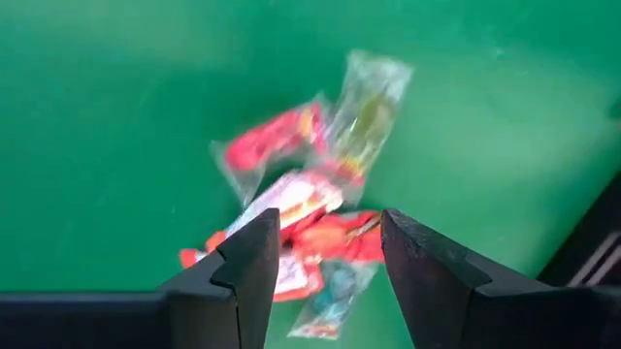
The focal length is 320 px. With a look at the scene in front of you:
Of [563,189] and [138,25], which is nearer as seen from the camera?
[138,25]

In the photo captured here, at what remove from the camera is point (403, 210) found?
198 millimetres

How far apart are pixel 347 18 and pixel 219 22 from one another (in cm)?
6.1

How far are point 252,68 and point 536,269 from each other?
0.239 meters

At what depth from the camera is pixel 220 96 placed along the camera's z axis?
0.528 ft

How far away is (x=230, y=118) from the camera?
16.6cm

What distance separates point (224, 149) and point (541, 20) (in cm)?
17.8

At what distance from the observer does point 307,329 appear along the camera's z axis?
0.228 m

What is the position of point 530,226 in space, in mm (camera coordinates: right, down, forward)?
(150, 36, 211)

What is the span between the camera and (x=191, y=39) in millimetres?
149

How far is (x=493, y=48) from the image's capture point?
0.535ft

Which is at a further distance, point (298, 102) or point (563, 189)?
point (563, 189)

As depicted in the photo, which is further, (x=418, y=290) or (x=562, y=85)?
(x=562, y=85)

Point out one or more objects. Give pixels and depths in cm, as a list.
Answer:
- candy (306, 207): 17.2 cm

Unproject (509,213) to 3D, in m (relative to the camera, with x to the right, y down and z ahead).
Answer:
(0.132, 0.027, 0.206)

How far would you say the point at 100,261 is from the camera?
193 millimetres

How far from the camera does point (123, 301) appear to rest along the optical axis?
0.114 feet

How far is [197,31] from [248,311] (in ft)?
0.433
